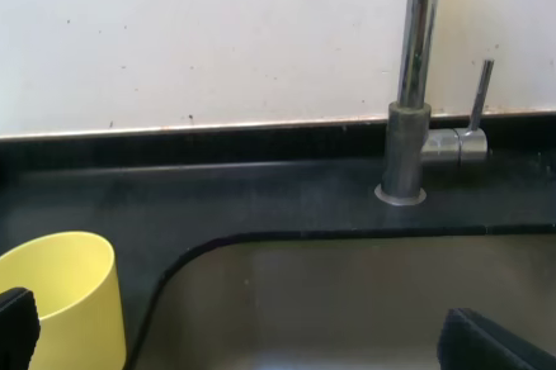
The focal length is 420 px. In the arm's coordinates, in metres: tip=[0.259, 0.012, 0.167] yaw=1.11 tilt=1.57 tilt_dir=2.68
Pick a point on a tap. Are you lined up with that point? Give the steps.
Tap: at (418, 82)
Where the gripper would land if lowered straight down: below the picture
Gap right in the picture ≈ 0.151 m
Gap up in the picture ≈ 0.295 m
Picture right, in the arm's axes = (cos(yaw), sin(yaw)) = (cos(1.11), sin(1.11)) = (0.445, 0.896)
Picture up, in the arm's axes = (-sin(yaw), cos(yaw)) = (-0.896, 0.445)
Move = gap right × picture right + gap up × picture up = 0.151 × (0.445, 0.896) + 0.295 × (-0.896, 0.445) = (-0.197, 0.267) m
Goal = tip + move = (0.259, 0.012) + (-0.197, 0.267) = (0.062, 0.279) m
Length of the move = √((-0.197)² + 0.267²) = 0.332 m
Lined up (within 0.02 m)? 0.332 ≥ 0.02, so no
